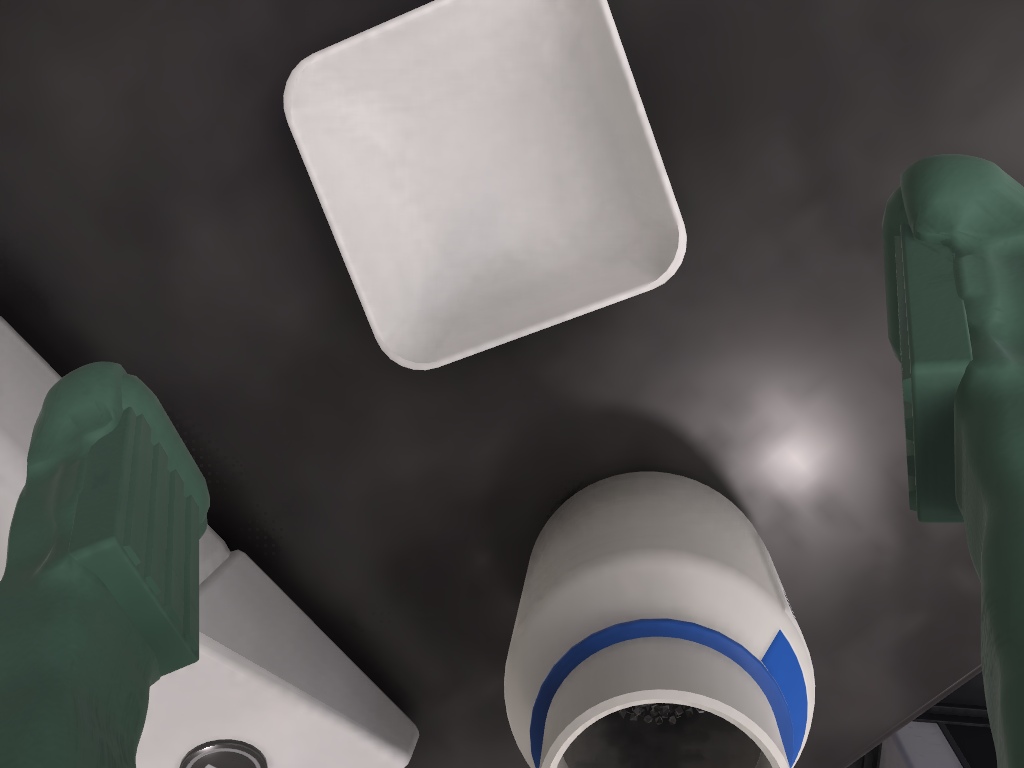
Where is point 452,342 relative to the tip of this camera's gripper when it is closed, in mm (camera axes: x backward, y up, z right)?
(-103, 5, -15)

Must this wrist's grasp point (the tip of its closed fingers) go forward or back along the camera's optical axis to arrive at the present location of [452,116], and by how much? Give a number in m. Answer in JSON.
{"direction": "forward", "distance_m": 0.105}

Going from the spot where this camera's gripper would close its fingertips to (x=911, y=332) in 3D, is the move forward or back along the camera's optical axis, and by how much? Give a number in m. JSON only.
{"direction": "back", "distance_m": 0.039}

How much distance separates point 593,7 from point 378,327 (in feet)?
0.297

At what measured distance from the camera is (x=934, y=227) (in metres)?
0.109

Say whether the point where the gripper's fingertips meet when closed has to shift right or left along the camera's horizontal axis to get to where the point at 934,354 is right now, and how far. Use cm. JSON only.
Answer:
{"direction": "right", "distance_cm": 4.1}

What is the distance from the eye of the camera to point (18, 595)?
4.06 inches

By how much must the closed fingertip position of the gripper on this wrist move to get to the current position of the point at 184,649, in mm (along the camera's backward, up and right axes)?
(21, -37, -40)

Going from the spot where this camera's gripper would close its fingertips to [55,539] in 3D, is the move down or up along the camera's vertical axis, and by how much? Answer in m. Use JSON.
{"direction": "down", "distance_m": 0.023}

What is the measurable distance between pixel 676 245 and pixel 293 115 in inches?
3.80

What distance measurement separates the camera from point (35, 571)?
10.6cm

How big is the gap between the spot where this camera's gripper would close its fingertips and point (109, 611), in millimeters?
62

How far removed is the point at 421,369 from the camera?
23.7 centimetres

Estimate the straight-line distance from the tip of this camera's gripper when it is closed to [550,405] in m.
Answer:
0.121

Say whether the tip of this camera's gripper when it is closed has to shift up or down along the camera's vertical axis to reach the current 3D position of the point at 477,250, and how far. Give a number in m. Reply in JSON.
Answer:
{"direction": "up", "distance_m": 0.030}

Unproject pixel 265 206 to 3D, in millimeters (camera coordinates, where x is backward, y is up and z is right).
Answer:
(-253, 47, -65)

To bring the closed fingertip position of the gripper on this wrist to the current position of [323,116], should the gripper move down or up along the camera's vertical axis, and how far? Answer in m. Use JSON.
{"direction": "up", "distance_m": 0.061}

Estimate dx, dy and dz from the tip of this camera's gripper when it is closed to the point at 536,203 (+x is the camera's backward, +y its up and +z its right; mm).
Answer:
(-107, 41, 6)

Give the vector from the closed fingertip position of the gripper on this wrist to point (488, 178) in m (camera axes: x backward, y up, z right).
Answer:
(-0.107, 0.048, -0.006)

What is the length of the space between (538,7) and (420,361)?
0.293ft
